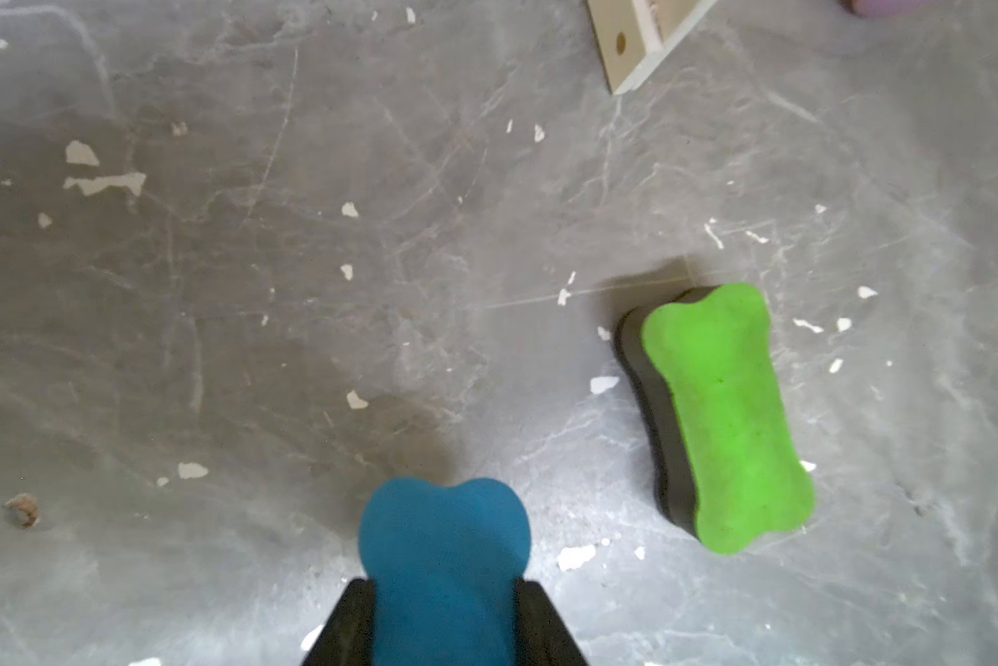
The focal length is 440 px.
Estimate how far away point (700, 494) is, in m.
0.124
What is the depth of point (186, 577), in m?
0.135
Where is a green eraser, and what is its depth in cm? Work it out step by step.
Pixel: (703, 335)
Opposite edges: (684, 295), (769, 531)
Apparent size = sqrt((769 - 684)^2 + (531 - 295)^2) = 251 px
Physical size ≈ 6.8 cm
Distance from the camera = focal length * physical size / apparent size = 440 * 6.8 / 251 = 11.9 cm
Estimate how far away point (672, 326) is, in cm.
12.3
